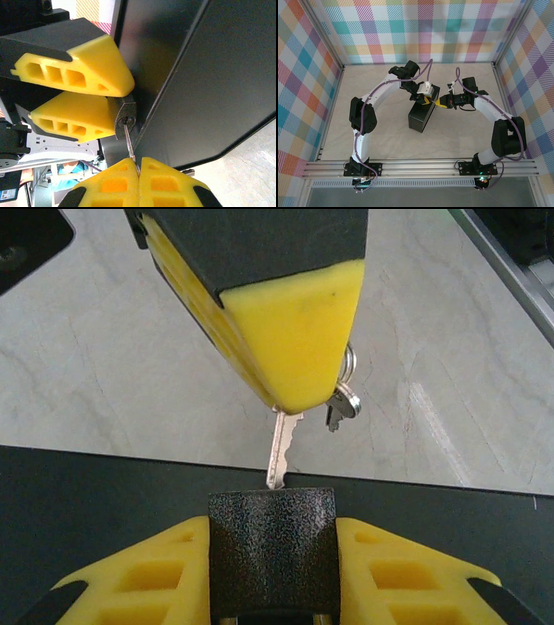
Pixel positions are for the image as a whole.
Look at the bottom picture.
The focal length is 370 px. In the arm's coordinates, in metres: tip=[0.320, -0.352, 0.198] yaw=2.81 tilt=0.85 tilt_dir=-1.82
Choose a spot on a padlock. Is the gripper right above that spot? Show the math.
Padlock: pixel (272, 541)
Going straight down, the gripper lands at: (277, 541)
Error right in the image: about 0.000 m
Error up in the image: about -0.001 m
Image right, in the arm's axes = (cos(yaw), sin(yaw)) = (cos(2.81), sin(2.81)) = (-0.946, 0.326)
Image up, in the arm's axes = (-sin(yaw), cos(yaw)) = (-0.326, -0.946)
Move = error right * image right + error up * image up = 0.000 * (-0.946, 0.326) + (-0.001) * (-0.326, -0.946) = (0.000, 0.001) m
Target = tip + move = (0.320, -0.352) + (0.000, 0.001) = (0.320, -0.351) m
Distance to move = sqrt(0.000^2 + 0.001^2) = 0.001 m
Lined up (within 0.02 m)? 0.001 < 0.02, so yes
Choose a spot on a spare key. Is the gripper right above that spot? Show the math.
Spare key: pixel (343, 405)
Going straight down, the gripper lands at: (277, 541)
Error right in the image: about 0.020 m
Error up in the image: about 0.038 m
Image right, in the arm's axes = (cos(yaw), sin(yaw)) = (cos(2.81), sin(2.81)) = (-0.946, 0.326)
Image up, in the arm's axes = (-sin(yaw), cos(yaw)) = (-0.326, -0.946)
Move = error right * image right + error up * image up = 0.020 * (-0.946, 0.326) + 0.038 * (-0.326, -0.946) = (-0.031, -0.029) m
Target = tip + move = (0.320, -0.352) + (-0.031, -0.029) = (0.289, -0.381) m
Distance to move = sqrt((-0.031)^2 + (-0.029)^2) = 0.042 m
Lined up (within 0.02 m)? 0.042 >= 0.02, so no
